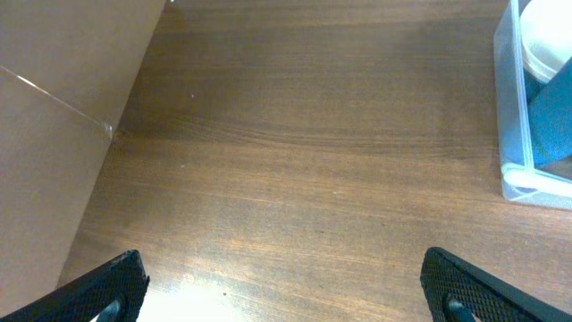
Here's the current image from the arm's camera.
<question>Do you need to move left to be aligned with the container at pixel (539, 186)?</question>
<answer>no</answer>
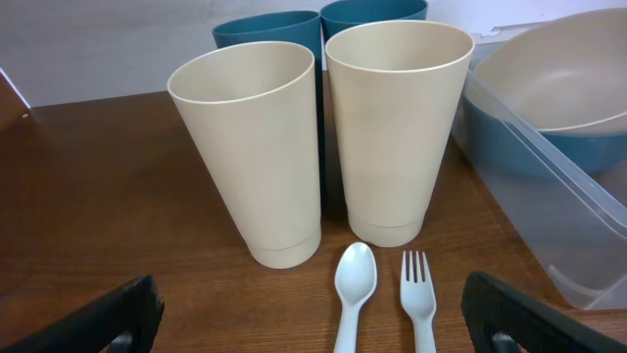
<question>Do you need to move left to be aligned with the white plastic fork?</question>
<answer>no</answer>
